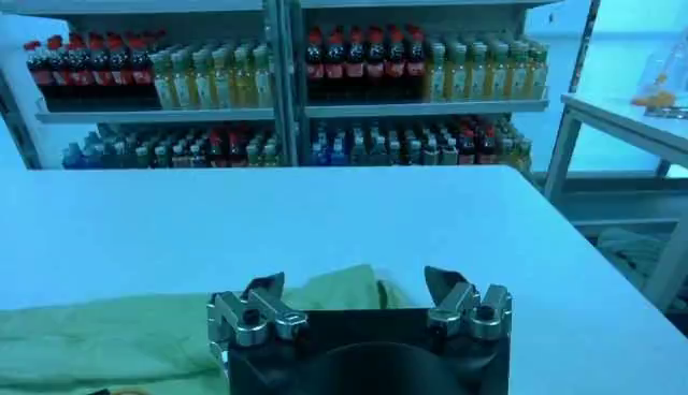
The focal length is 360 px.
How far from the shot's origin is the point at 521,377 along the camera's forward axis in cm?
32.3

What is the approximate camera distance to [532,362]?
13.08 inches
